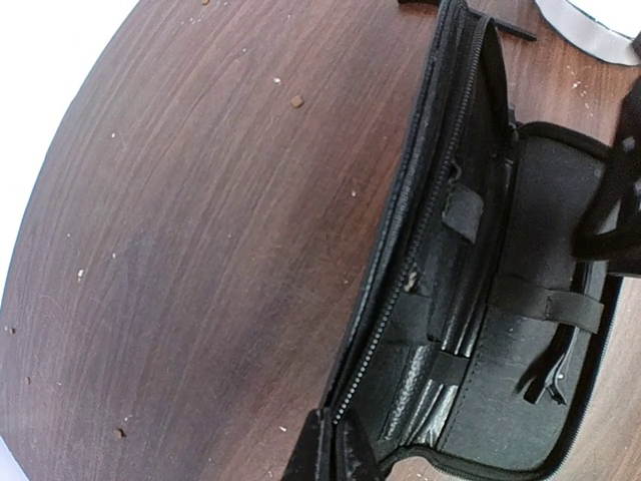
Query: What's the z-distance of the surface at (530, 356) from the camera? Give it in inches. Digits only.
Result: 6.5
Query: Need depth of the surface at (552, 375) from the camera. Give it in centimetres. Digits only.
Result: 15.8
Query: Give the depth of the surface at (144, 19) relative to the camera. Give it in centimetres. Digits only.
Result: 29.9
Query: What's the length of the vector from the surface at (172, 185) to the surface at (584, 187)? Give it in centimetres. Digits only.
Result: 29.3
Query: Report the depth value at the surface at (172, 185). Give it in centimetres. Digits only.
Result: 24.6
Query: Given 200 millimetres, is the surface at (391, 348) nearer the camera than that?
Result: yes
